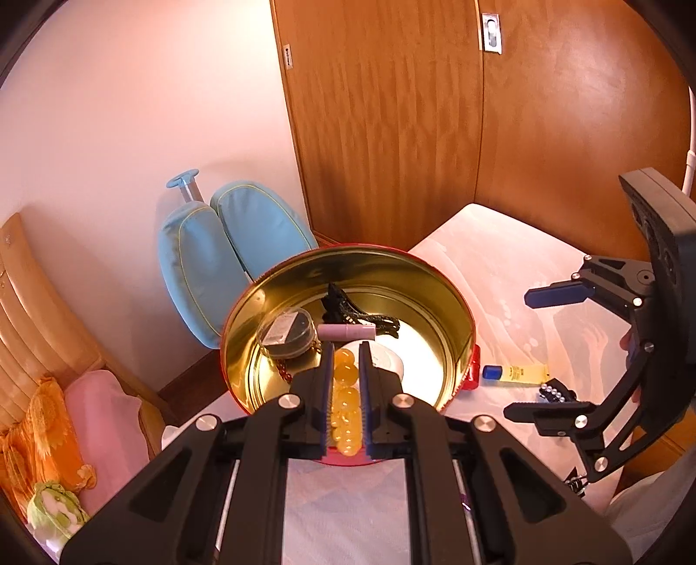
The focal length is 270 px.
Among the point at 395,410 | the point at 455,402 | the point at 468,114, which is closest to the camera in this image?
the point at 395,410

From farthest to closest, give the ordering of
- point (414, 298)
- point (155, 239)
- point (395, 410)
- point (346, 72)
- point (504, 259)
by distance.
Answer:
point (155, 239) > point (346, 72) > point (504, 259) > point (414, 298) > point (395, 410)

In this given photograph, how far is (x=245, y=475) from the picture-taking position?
4.7 cm

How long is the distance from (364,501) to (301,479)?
0.226 feet

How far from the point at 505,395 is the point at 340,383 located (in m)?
0.25

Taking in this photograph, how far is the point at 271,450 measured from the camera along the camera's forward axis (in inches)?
2.22

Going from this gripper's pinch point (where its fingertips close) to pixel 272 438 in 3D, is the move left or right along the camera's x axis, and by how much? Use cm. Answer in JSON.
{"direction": "left", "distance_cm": 1.9}

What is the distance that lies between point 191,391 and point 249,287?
109.2cm

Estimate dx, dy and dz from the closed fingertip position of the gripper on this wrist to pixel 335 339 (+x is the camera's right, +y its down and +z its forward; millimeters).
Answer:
(-13, 34, 203)

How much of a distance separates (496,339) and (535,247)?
0.27 m

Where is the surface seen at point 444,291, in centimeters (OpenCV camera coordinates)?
(12.0, 0.8, 30.6)

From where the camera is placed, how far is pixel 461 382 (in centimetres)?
20.1

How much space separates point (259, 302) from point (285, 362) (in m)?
0.09

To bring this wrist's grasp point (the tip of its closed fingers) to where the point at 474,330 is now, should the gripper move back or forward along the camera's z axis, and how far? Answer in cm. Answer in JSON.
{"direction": "forward", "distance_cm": 10.6}

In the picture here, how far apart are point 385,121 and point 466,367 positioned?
680mm

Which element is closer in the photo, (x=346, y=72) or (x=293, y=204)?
(x=346, y=72)

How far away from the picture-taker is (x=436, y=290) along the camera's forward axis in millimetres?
325

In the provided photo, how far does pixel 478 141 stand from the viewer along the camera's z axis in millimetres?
505

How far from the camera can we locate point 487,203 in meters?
0.60

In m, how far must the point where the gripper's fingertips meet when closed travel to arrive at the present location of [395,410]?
0.06

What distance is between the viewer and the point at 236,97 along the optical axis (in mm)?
712

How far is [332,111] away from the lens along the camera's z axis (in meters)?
0.75

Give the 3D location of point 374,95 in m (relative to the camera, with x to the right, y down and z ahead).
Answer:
(0.082, -0.532, 0.607)

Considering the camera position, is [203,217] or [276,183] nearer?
[203,217]

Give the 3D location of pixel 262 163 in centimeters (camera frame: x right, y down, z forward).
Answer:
(-32.1, -47.3, 92.8)

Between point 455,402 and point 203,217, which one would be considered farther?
point 203,217

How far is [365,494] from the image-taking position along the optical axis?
0.20 m
